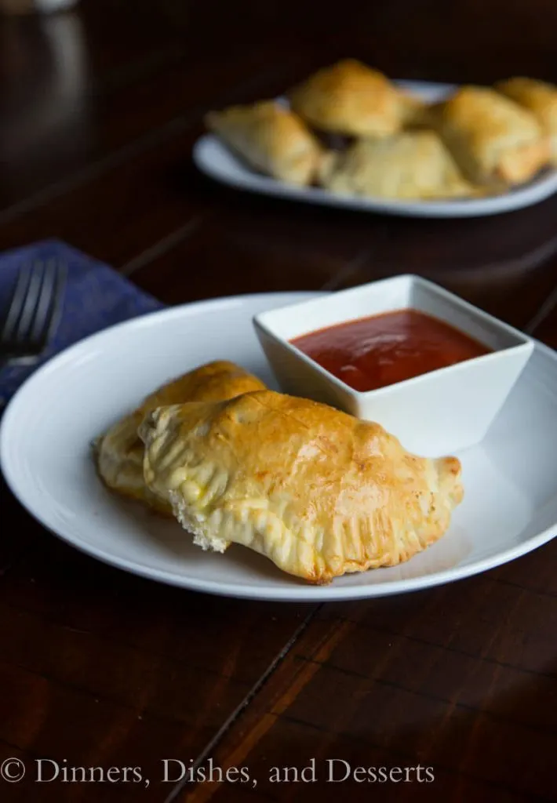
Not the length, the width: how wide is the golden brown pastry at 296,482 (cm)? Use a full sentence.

Side to side, the width of the golden brown pastry at 296,482 is about 6.1 centimetres.

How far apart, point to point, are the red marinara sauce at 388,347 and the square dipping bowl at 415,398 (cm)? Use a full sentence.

The direct distance between the red marinara sauce at 388,347 and the square dipping bowl at 415,398 works out to 4.2 centimetres.

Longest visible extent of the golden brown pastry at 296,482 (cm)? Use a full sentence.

The span of the golden brown pastry at 296,482 along its longest direction is 11.4 centimetres.

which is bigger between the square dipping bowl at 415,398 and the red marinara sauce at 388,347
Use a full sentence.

The bigger of the two, the square dipping bowl at 415,398 or the red marinara sauce at 388,347, is the square dipping bowl.

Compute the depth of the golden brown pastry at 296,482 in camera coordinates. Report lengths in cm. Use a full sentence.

Looking through the camera, the golden brown pastry at 296,482 is about 58.0 centimetres away.

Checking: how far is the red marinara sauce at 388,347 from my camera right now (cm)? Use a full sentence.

The red marinara sauce at 388,347 appears at a camera distance of 67.9 centimetres.

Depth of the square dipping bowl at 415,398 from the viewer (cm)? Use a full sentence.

From the viewpoint of this photo, the square dipping bowl at 415,398 is 64.4 centimetres away.

